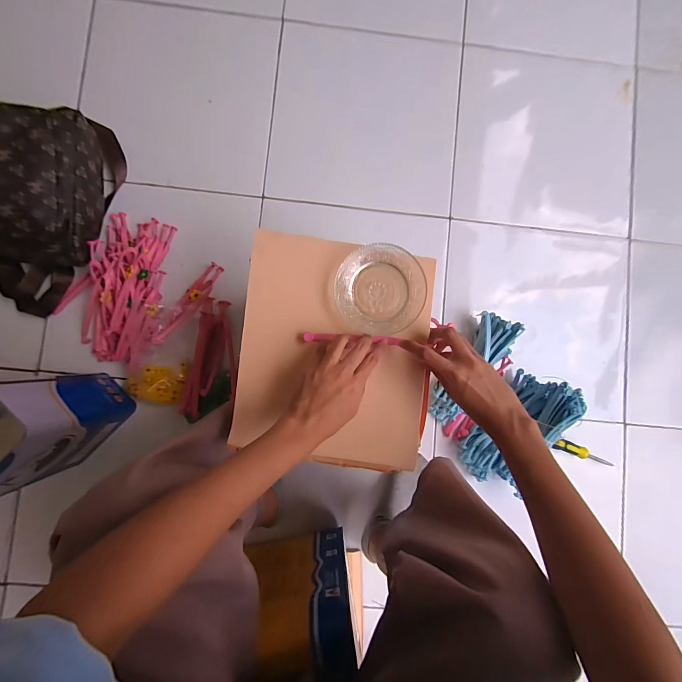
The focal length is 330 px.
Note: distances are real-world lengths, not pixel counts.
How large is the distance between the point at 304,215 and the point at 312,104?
0.246m

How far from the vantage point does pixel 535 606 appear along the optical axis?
10.47 inches

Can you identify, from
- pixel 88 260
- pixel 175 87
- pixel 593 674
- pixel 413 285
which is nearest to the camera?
pixel 593 674

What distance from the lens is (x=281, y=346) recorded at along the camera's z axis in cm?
41.9

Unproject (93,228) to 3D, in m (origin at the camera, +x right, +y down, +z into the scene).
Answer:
(-0.450, -0.205, 0.593)

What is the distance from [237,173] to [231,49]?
260 millimetres

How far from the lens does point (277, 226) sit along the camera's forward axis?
68.3 cm

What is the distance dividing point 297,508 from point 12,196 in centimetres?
71.7

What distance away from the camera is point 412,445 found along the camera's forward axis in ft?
1.345

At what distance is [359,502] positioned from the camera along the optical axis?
2.080 feet

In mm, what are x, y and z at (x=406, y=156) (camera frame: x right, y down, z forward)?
(142, -401, 710)

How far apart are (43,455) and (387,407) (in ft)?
1.650

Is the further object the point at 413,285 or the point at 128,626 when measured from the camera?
the point at 413,285

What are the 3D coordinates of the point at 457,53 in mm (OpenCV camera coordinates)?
(252, -621, 706)

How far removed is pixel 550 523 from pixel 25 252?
0.852 meters

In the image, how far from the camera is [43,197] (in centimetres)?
52.3

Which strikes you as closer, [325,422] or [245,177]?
[325,422]

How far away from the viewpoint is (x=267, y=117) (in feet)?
2.228

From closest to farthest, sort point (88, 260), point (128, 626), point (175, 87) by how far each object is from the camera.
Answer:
point (128, 626)
point (88, 260)
point (175, 87)

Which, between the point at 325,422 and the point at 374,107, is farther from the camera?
the point at 374,107

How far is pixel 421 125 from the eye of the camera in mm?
708

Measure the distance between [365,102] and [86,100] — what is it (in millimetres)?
566

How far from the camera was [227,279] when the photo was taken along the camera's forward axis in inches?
25.84
